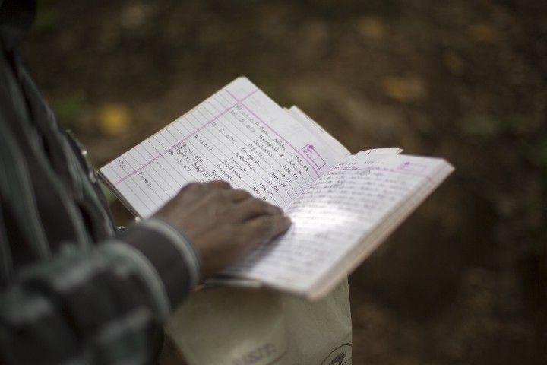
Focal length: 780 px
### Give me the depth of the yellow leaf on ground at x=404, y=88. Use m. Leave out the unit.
1.641

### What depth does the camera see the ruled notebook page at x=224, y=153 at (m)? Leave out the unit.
0.937

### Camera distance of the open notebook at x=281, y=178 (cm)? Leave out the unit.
91.4

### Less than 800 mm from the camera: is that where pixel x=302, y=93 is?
No

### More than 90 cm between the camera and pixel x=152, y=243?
No

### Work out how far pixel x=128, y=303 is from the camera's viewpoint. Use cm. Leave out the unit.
68.4

